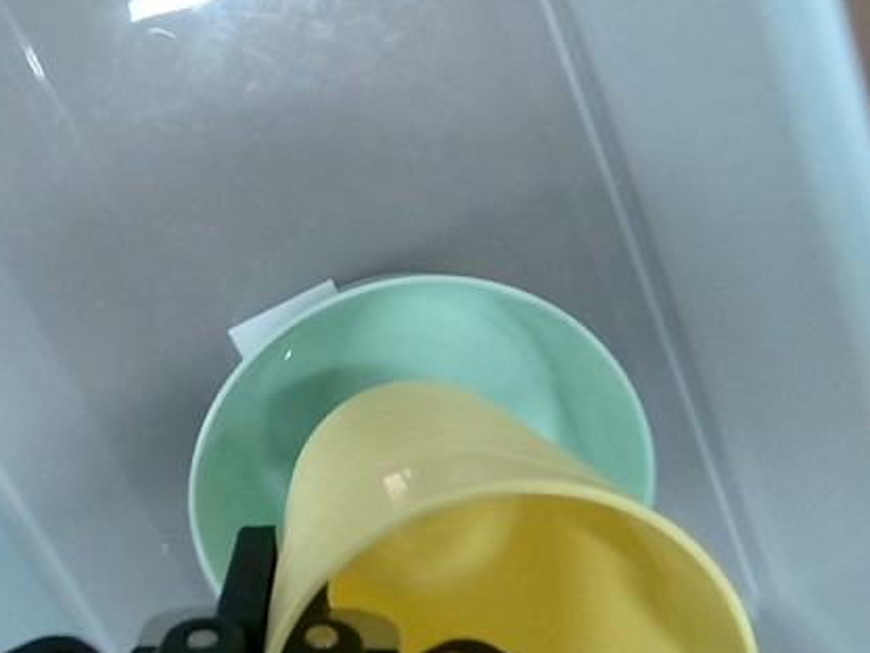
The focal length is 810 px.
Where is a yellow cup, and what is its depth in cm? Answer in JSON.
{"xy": [417, 509], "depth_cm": 12.7}
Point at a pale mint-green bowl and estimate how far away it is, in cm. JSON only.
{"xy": [486, 338], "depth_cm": 24.5}
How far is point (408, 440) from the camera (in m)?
0.168
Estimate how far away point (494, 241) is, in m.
0.240
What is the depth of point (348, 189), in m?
0.235
